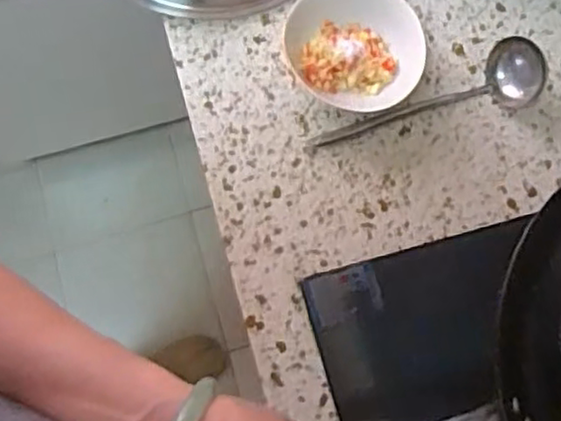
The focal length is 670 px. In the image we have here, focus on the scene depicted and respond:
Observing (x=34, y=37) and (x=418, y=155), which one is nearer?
(x=418, y=155)

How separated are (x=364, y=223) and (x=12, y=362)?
356 millimetres

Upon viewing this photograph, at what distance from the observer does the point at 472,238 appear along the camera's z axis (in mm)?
634

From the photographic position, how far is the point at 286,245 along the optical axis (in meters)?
0.636

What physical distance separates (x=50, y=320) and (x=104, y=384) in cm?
5.2

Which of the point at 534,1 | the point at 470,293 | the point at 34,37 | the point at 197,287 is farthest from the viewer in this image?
the point at 197,287

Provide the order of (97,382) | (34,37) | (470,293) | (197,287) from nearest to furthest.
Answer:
(97,382)
(470,293)
(34,37)
(197,287)

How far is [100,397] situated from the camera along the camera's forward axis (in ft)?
1.285

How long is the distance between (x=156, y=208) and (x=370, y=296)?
87.7cm

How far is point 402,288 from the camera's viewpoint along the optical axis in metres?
0.626

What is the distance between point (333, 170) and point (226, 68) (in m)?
0.151

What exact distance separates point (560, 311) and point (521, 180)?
0.542 feet

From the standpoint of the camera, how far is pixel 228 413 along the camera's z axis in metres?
0.389

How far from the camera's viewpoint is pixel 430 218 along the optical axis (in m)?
0.652

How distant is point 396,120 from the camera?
2.181 ft

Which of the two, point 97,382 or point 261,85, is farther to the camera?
point 261,85

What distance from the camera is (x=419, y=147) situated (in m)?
0.665

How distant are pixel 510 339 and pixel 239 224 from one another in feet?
0.836

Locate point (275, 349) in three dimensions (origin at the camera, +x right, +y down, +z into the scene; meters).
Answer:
(-0.005, 0.125, 0.623)

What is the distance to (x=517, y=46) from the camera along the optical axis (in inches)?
25.26

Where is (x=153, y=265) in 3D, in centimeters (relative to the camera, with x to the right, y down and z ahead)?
(-27.1, 11.3, 142.0)

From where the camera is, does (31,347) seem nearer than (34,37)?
Yes

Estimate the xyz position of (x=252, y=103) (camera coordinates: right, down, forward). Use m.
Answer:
(-0.028, -0.109, 0.666)
